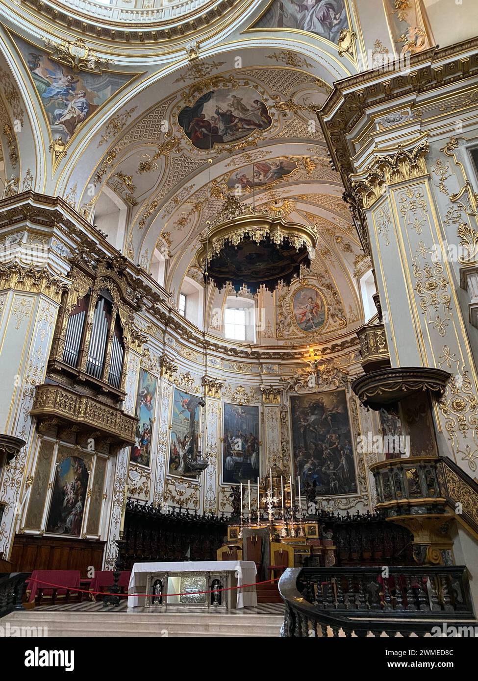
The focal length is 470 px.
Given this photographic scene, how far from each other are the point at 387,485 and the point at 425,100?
688cm

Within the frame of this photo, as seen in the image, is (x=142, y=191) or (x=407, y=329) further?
(x=142, y=191)

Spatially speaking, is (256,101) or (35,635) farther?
(256,101)

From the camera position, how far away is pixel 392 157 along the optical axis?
8312 millimetres

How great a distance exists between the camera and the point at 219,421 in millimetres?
18125

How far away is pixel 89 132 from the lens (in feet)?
43.3

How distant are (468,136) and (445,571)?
6864 millimetres

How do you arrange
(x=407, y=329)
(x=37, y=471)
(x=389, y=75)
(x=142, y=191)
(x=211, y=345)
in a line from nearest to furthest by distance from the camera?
(x=407, y=329) → (x=389, y=75) → (x=37, y=471) → (x=142, y=191) → (x=211, y=345)

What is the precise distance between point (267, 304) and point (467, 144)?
13089 millimetres

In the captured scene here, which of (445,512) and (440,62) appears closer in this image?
(445,512)

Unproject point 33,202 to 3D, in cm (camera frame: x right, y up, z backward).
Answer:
(-517, 346, -1190)

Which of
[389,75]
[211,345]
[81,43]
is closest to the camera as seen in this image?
[389,75]

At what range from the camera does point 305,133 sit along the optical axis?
14.7 meters

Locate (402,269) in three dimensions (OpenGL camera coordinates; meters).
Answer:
(2.60, 1.13, -7.53)

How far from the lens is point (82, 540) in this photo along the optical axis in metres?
11.1

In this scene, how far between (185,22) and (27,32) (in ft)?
13.2

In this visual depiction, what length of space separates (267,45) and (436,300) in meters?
8.63

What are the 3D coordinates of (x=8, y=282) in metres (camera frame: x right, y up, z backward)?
(-5.54, 1.38, -11.37)

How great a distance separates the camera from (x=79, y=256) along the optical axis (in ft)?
42.4

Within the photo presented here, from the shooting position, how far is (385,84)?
8.65 m

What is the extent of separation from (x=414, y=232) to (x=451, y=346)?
2048mm

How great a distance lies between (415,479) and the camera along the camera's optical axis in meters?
5.61

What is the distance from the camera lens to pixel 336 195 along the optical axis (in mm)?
17344
